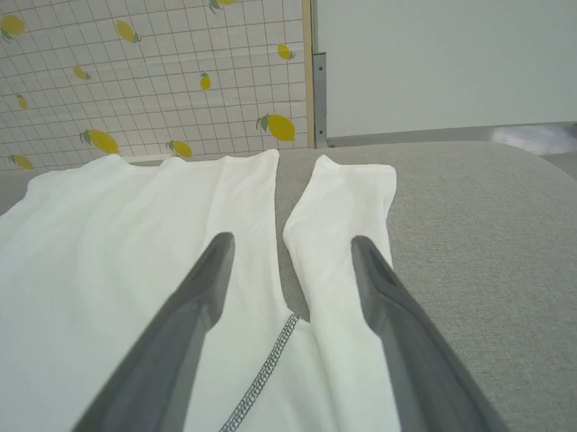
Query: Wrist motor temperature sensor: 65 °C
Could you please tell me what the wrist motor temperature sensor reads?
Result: The wrist motor temperature sensor reads 65 °C.
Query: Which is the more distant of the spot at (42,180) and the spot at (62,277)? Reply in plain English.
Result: That would be the spot at (42,180).
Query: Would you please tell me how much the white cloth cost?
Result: I can't tell from a photo.
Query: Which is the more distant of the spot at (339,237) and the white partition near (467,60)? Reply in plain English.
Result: Farther: the white partition near (467,60)
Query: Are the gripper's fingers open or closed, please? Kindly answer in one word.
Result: Open
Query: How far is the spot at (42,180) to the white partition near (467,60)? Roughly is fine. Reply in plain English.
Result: About 118 cm.
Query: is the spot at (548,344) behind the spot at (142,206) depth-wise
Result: nope
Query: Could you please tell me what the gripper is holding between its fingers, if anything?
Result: The gripper isn't holding anything between its fingers.
